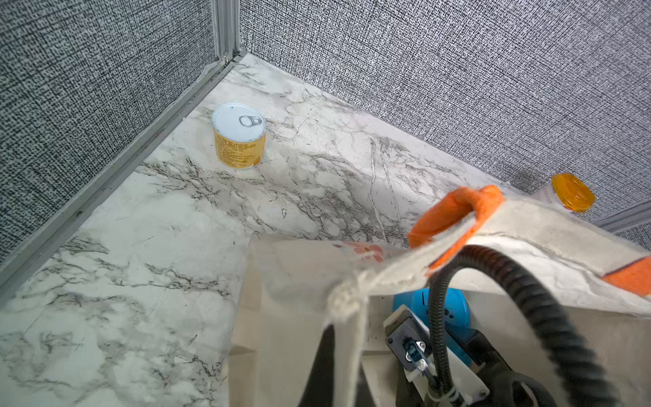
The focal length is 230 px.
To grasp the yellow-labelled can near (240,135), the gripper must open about 7.0 cm.
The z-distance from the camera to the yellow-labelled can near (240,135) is 32.4 cm.
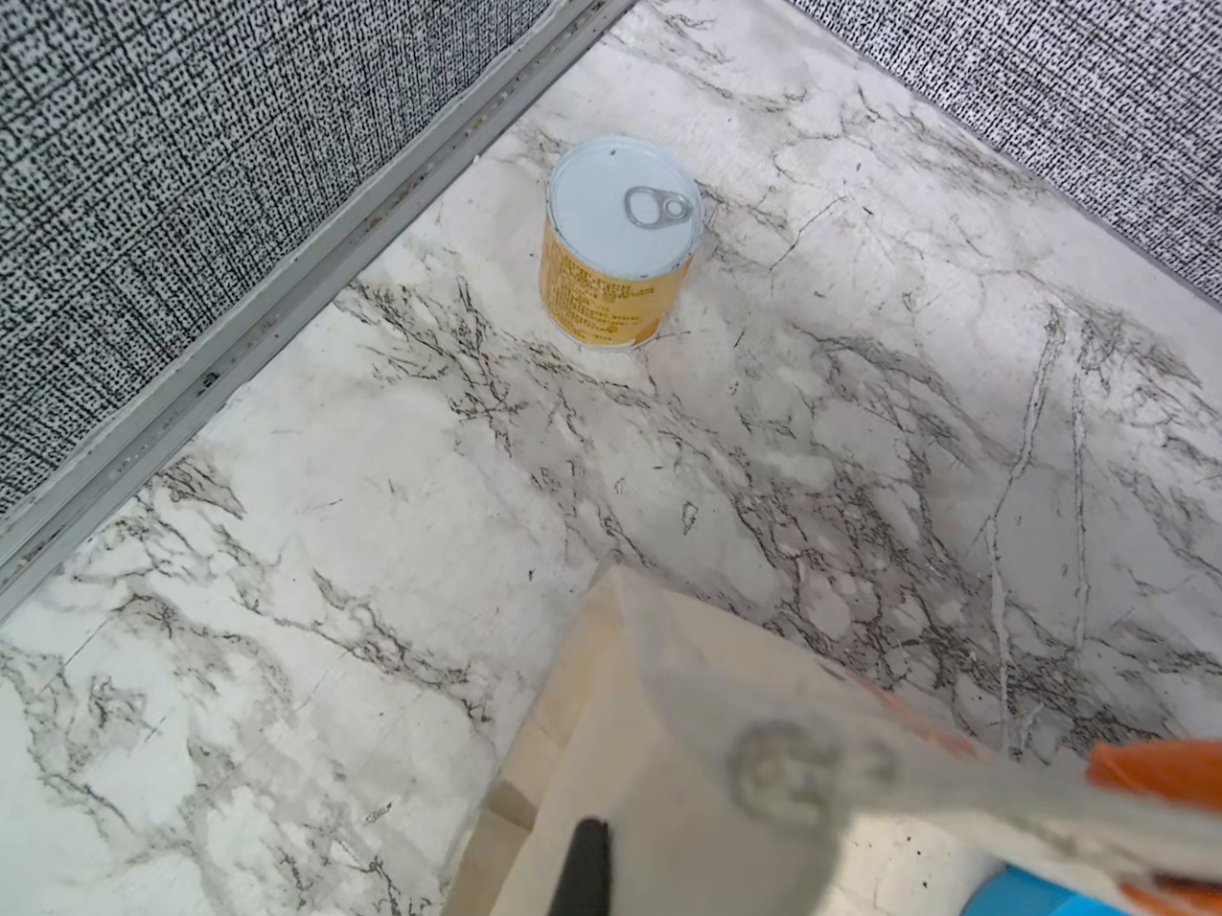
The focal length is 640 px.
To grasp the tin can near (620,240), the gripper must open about 6.9 cm.
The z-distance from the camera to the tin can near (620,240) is 29.2 cm.
